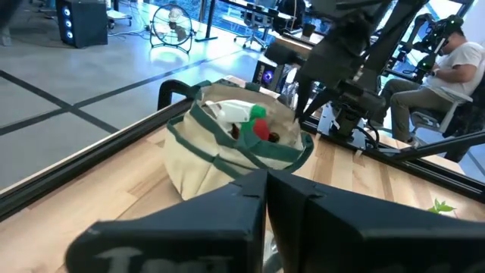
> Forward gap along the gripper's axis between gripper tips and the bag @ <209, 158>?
18.0 cm
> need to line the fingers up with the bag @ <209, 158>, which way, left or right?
left
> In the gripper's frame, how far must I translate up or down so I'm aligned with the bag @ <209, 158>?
down: 7.2 cm
